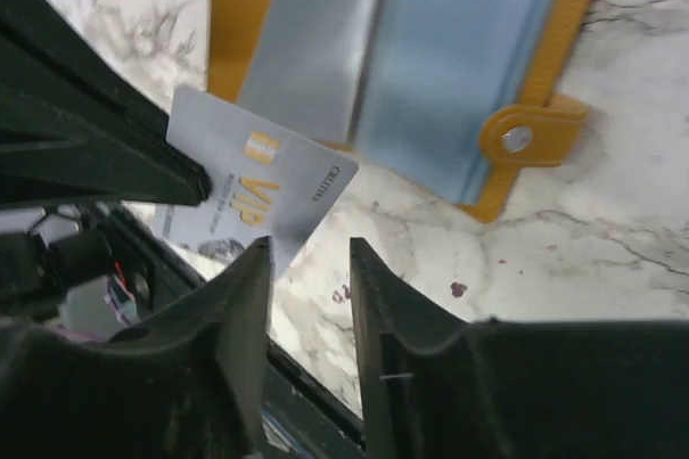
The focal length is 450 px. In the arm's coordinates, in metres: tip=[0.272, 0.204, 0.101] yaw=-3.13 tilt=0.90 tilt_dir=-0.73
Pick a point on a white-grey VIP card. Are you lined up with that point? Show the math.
White-grey VIP card: at (277, 180)
Where the gripper would land if lowered vertically: (432, 191)
Gap right in the image: about -0.003 m
Gap up in the image: about 0.025 m
Image right, in the arm's axes = (cos(yaw), sin(yaw)) = (cos(-3.13), sin(-3.13)) = (-1.000, -0.012)
Image up, in the arm's axes = (-sin(yaw), cos(yaw)) = (0.012, -1.000)
Move = gap right * image right + gap up * image up = -0.003 * (-1.000, -0.012) + 0.025 * (0.012, -1.000) = (0.003, -0.025) m
Goal = tip + move = (0.272, 0.204) + (0.003, -0.025) = (0.275, 0.179) m
Length of the move = sqrt(0.003^2 + (-0.025)^2) = 0.025 m
Lined up (within 0.02 m)? 0.025 >= 0.02, so no
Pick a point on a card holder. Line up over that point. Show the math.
Card holder: at (543, 122)
Where the gripper would land if lowered vertically: (432, 191)
Gap right in the image: about 0.049 m
Gap up in the image: about 0.038 m
Image right, in the arm's axes = (cos(yaw), sin(yaw)) = (cos(-3.13), sin(-3.13)) = (-1.000, -0.012)
Image up, in the arm's axes = (-sin(yaw), cos(yaw)) = (0.012, -1.000)
Move = gap right * image right + gap up * image up = 0.049 * (-1.000, -0.012) + 0.038 * (0.012, -1.000) = (-0.049, -0.039) m
Goal = tip + move = (0.272, 0.204) + (-0.049, -0.039) = (0.223, 0.165) m
Length of the move = sqrt((-0.049)^2 + (-0.039)^2) = 0.063 m
Lined up before the move (within 0.02 m)? 0.063 >= 0.02, so no
